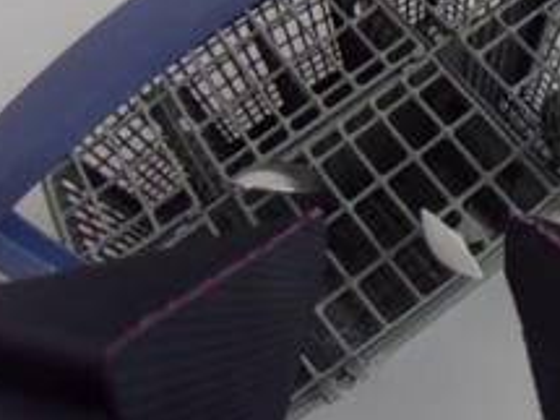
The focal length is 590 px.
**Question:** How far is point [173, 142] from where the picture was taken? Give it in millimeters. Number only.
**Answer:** 231

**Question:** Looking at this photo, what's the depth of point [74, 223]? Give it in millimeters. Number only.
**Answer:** 223

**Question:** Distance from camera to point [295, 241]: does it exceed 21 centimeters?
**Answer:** No

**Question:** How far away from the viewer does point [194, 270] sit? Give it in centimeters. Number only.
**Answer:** 7.3

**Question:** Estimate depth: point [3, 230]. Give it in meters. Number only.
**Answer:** 0.145

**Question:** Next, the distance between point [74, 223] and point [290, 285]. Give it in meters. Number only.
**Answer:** 0.151

